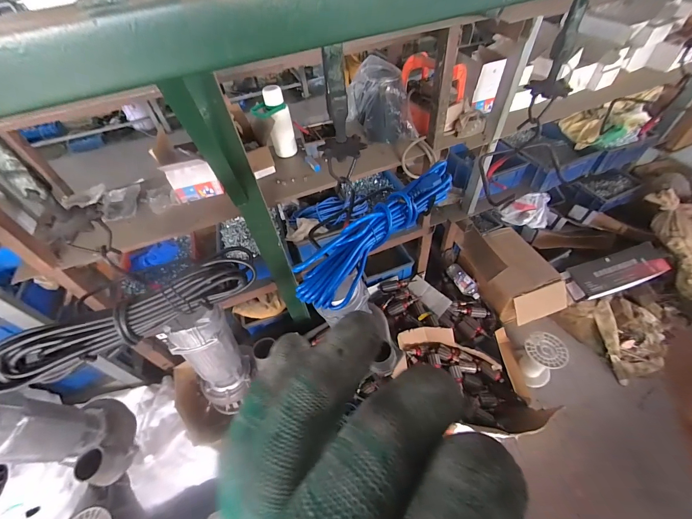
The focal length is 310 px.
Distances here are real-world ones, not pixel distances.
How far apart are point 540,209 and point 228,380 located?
1844 mm

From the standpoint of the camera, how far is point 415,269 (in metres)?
1.737

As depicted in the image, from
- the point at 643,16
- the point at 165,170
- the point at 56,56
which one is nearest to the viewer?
the point at 56,56

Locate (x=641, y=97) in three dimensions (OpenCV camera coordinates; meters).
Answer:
(1.520, -0.833, 1.572)

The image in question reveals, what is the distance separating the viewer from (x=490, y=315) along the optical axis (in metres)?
1.602

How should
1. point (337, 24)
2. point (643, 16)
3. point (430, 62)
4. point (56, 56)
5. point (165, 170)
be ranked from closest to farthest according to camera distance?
point (56, 56)
point (337, 24)
point (165, 170)
point (430, 62)
point (643, 16)

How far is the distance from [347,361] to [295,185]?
1.090 metres

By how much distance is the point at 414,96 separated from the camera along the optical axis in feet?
4.009

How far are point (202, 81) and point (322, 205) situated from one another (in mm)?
747

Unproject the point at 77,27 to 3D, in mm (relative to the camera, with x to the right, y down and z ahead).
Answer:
(-240, -207, 274)

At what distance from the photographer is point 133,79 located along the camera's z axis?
314mm

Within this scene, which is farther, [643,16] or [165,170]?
[643,16]

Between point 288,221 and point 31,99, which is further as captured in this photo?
point 288,221

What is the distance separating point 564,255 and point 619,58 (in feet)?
3.085

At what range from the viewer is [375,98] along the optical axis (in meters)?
1.152

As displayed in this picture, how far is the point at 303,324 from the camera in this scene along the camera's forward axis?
146.5 cm

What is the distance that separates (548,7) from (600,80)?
2.760ft

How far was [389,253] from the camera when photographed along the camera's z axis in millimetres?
1693

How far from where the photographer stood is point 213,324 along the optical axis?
72.2cm

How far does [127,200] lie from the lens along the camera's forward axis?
1.095 m

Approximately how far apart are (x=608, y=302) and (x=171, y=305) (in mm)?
2017

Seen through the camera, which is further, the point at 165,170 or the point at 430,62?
the point at 430,62

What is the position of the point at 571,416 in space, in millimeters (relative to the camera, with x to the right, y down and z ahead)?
(1038, 720, 1403)
